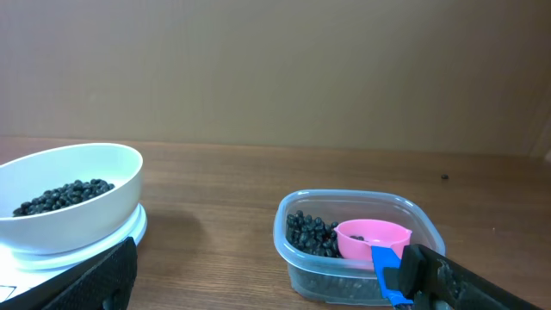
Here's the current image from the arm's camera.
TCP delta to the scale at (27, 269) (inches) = 9.9 to the left, 6.0 down and 5.3 forward
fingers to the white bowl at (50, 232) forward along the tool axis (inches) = 5.1
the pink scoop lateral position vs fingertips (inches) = 4.9 to the right
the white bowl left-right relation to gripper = left
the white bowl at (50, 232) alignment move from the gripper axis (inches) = 8.2 to the left and 4.0 down
